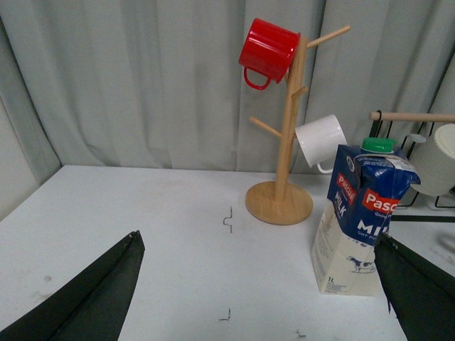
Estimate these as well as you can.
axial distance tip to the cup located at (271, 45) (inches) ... 12.8
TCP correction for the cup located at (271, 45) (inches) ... right: 1.9 / up: 1.2
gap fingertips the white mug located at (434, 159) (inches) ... 17.6
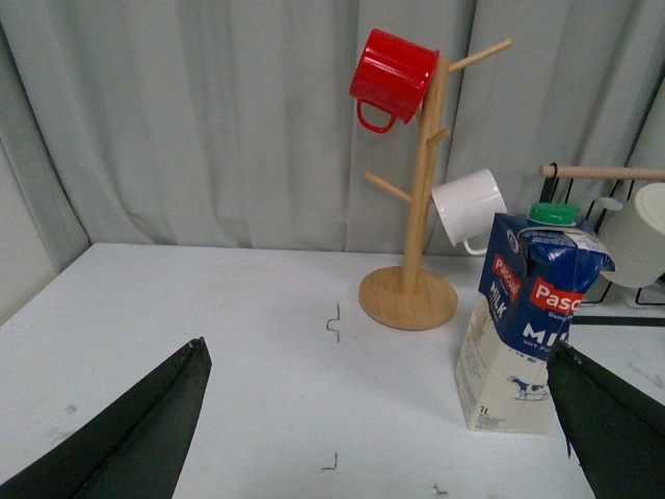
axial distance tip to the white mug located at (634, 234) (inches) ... 11.9
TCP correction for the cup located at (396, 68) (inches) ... right: 1.9 / up: 1.2
